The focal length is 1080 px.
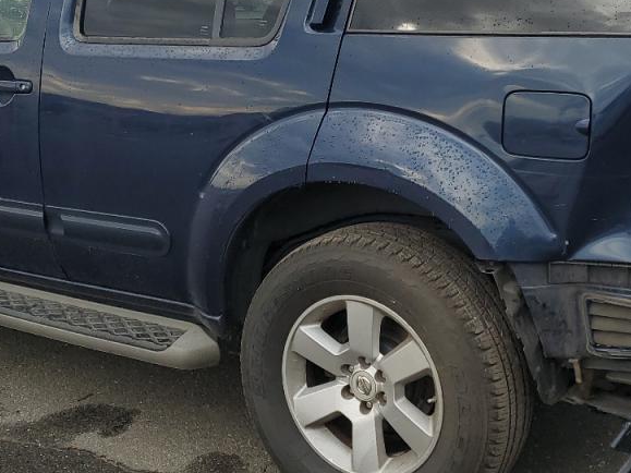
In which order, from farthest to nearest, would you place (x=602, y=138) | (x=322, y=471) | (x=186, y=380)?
(x=186, y=380) → (x=322, y=471) → (x=602, y=138)

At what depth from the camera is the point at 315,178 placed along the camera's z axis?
117 inches

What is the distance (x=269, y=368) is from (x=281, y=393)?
78 mm

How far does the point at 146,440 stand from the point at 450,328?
1315 millimetres

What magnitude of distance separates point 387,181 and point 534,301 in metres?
0.48

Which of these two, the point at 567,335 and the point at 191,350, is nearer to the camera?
the point at 567,335

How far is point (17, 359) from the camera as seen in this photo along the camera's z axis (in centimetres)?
433

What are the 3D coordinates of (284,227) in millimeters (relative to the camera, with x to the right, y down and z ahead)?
(-91, -29, 3240)

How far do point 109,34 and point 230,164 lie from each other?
68 cm

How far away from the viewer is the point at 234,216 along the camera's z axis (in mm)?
3139

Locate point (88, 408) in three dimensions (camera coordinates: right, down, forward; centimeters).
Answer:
(-80, 60, 388)

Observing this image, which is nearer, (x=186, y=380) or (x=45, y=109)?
(x=45, y=109)

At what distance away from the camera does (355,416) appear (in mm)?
3015

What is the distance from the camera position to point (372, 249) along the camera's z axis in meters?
2.89

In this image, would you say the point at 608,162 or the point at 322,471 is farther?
the point at 322,471

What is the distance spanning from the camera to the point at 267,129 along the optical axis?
10.00ft

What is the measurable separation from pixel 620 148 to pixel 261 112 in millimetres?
1018

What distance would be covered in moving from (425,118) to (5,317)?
5.59 feet

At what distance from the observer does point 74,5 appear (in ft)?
11.5

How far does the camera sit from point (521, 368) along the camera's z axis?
282 centimetres

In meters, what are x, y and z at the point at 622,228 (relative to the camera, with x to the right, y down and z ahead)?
(0.73, -0.02, 2.59)

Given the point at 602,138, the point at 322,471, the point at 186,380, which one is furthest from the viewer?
the point at 186,380

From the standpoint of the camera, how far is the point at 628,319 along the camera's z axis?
8.57ft
